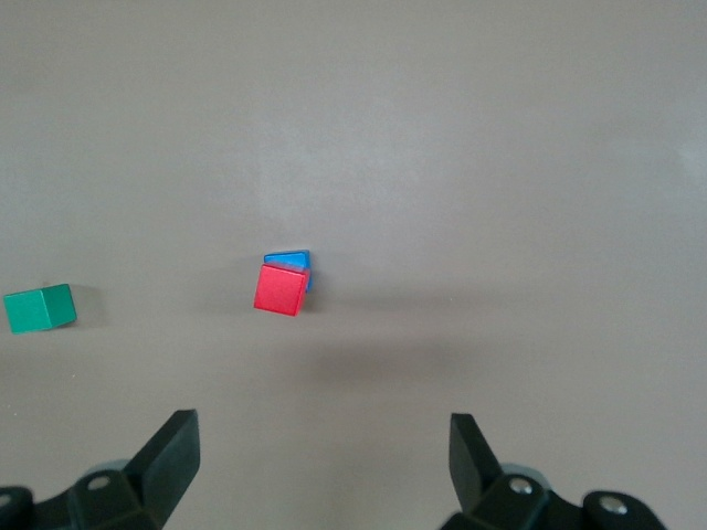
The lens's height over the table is 556 millimetres.
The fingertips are 400 millimetres off the table.
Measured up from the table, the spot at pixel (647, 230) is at 0 millimetres.
